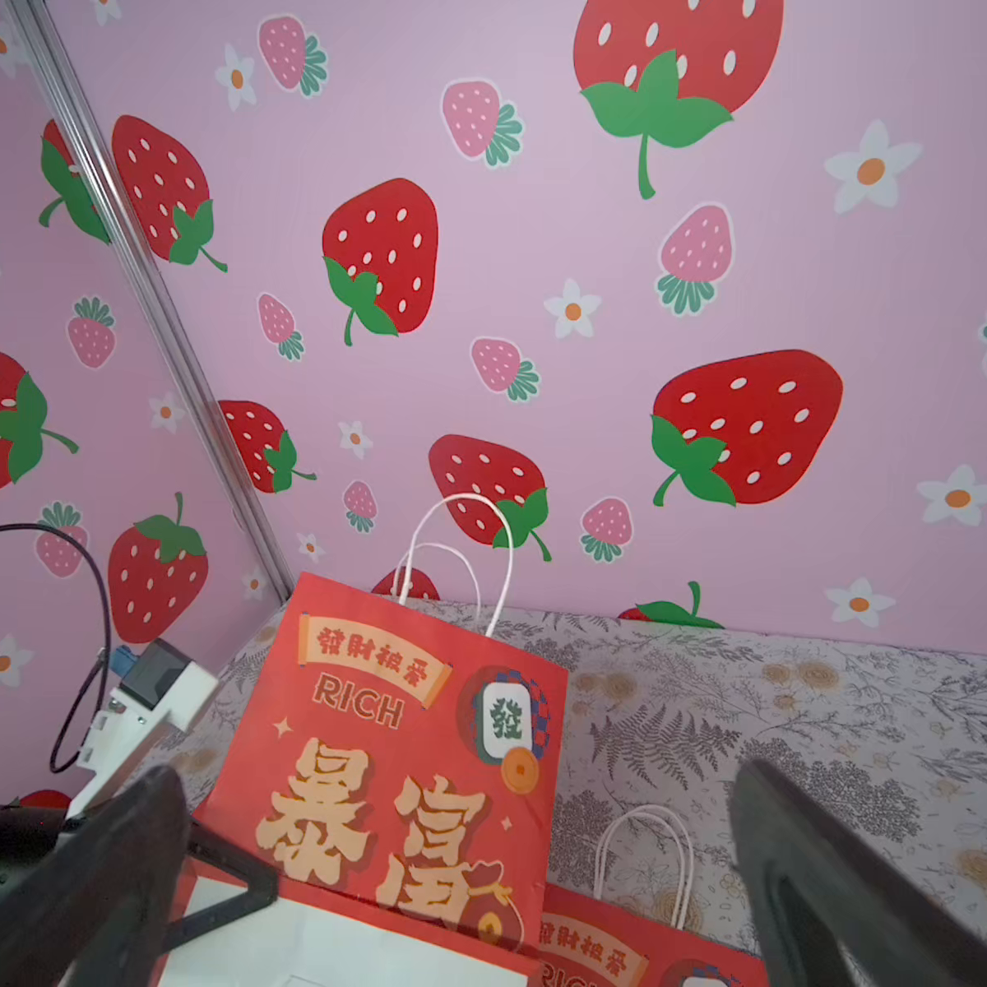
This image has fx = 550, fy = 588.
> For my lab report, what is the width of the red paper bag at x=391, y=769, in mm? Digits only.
199
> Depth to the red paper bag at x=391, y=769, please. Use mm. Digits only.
336
